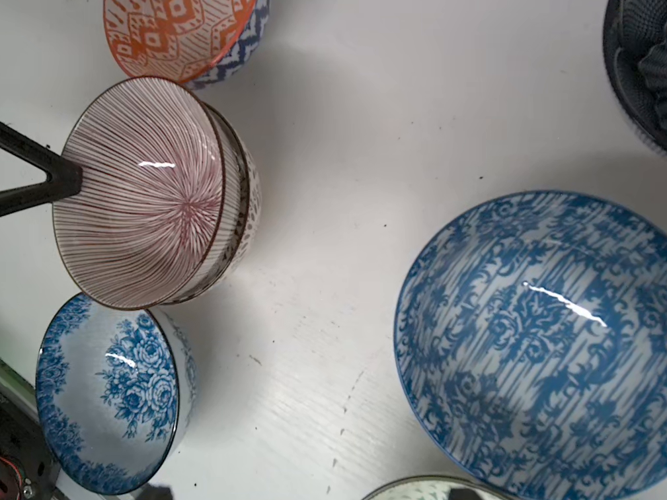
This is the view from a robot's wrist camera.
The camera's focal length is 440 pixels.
Taking depth into account, the spot at (x=500, y=246) and the blue patterned bowl at pixel (x=561, y=345) are 0.054m apart.
Taking depth into account, the spot at (x=137, y=234) and the spot at (x=54, y=288) are 0.153m apart.
Taking depth into account, the spot at (x=487, y=268) and the spot at (x=100, y=111) are 0.221m apart.
Taking depth into account, the spot at (x=311, y=372) and the spot at (x=314, y=100) are 0.161m apart.
Relative to the camera, the spot at (x=54, y=288) sits at a depth of 0.353m.
The spot at (x=311, y=372) is farther from the camera than the blue patterned bowl at pixel (x=561, y=345) by 0.051m.
The z-distance from the camera to the spot at (x=500, y=246) is 0.223m.
